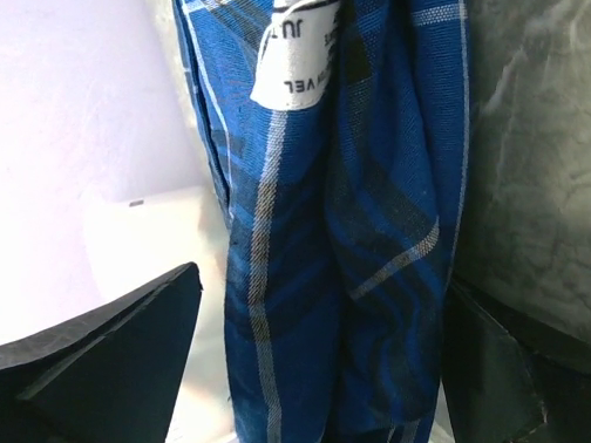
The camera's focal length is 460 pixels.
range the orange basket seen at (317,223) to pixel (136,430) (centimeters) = not visible
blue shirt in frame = yes
